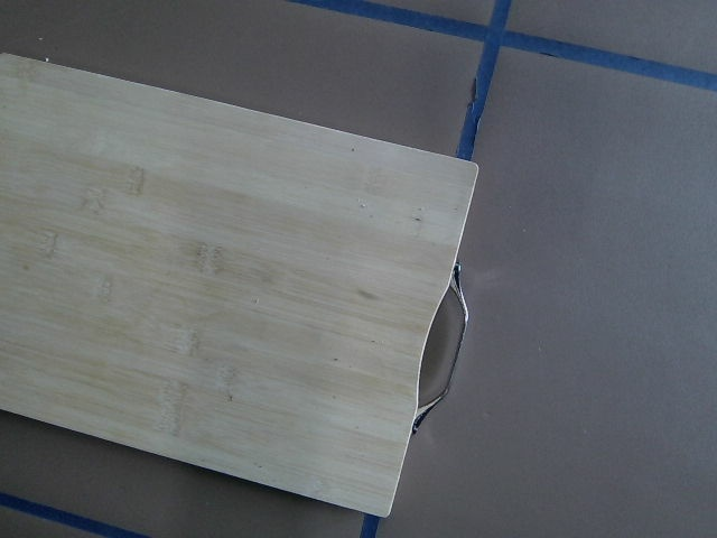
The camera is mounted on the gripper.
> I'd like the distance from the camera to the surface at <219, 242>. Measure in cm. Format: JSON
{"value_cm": 34.9}
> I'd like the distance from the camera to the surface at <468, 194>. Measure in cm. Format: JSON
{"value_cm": 33.8}
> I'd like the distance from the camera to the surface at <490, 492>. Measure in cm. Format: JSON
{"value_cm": 35.3}
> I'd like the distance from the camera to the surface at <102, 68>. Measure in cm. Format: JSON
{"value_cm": 36.1}
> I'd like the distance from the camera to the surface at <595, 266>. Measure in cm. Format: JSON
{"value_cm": 34.3}
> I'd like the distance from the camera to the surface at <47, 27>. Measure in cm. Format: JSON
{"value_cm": 36.3}
